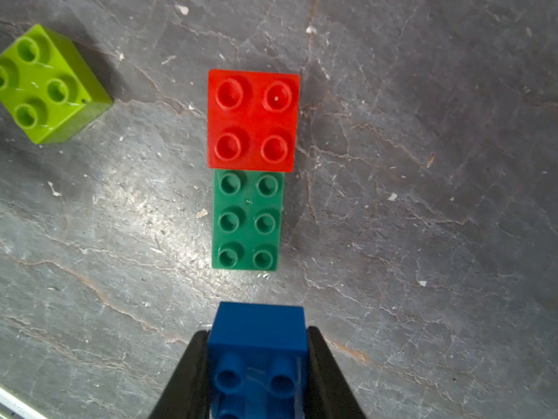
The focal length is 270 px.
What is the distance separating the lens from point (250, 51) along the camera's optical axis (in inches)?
4.83

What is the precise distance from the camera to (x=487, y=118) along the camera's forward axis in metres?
0.145

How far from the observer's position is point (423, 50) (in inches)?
5.22

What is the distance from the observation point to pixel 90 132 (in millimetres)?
122

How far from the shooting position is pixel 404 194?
15.0cm

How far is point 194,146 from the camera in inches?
5.12

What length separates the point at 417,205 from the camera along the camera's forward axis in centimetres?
15.2

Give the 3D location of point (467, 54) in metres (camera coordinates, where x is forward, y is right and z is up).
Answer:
(0.136, 0.089, 0.069)

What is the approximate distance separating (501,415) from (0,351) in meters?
0.318

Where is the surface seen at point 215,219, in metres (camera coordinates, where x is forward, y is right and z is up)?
(0.118, -0.029, -0.004)

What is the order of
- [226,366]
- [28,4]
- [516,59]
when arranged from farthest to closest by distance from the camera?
1. [516,59]
2. [28,4]
3. [226,366]

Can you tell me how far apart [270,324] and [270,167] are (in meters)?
0.051

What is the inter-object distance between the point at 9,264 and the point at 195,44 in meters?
0.146

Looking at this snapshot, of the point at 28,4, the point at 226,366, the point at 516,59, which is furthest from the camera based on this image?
the point at 516,59

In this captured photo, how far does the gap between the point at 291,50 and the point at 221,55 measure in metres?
0.033

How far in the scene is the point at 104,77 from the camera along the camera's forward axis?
0.384 feet

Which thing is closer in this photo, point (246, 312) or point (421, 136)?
point (246, 312)

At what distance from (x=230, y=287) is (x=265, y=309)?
56 mm

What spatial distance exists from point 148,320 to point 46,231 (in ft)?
0.230

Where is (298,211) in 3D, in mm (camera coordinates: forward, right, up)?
(145, 9, -1)

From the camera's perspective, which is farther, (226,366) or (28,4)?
(28,4)

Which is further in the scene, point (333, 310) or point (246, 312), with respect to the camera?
point (333, 310)

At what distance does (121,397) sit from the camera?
0.528 ft
